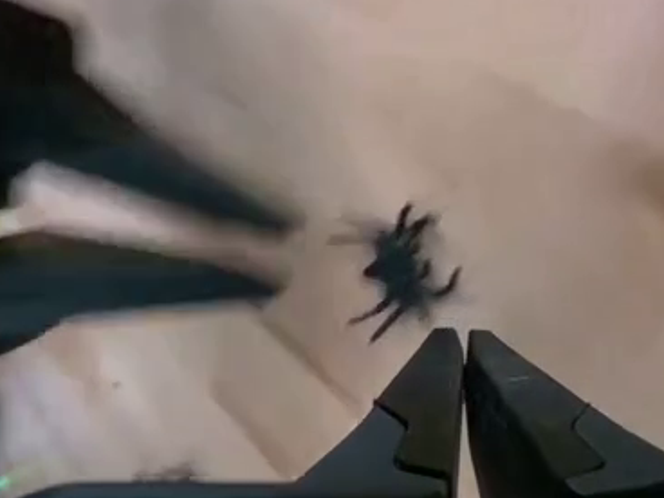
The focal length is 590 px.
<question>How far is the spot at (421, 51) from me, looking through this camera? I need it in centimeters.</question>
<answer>11.4 cm</answer>
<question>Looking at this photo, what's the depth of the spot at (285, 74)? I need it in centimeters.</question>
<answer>14.5 cm</answer>
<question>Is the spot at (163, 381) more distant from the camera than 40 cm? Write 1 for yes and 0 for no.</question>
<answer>0</answer>
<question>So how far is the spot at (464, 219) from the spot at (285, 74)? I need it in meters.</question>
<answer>0.061 m</answer>
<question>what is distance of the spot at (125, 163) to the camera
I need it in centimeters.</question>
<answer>11.9 cm</answer>
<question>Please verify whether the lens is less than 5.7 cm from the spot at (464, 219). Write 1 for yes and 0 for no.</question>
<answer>0</answer>
